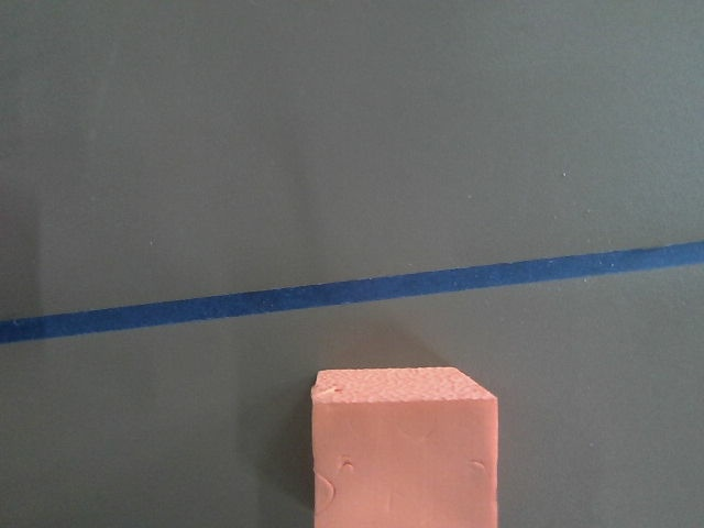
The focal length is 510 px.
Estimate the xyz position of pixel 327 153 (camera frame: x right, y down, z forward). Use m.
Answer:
(-0.011, -0.049, 0.222)

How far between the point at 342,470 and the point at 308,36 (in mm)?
177

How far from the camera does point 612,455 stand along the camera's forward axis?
8.66 inches

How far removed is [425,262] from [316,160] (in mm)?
65

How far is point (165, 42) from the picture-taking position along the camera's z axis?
0.729 feet

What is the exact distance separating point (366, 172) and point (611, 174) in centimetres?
10.8

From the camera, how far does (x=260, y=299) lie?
21.9 cm

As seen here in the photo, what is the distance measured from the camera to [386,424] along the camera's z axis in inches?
6.26

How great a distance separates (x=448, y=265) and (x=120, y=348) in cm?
14.5

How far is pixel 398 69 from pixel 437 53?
1.9 centimetres

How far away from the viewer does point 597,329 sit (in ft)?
0.73

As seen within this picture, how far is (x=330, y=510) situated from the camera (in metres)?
0.16

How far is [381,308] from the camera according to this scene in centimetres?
22.0

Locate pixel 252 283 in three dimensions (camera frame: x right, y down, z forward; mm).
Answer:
(-43, 7, 220)

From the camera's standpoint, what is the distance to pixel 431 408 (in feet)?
0.52

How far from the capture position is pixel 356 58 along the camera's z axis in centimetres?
22.4

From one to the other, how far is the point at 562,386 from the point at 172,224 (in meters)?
0.18

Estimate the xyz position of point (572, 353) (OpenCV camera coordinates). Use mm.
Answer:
(96, 38, 221)
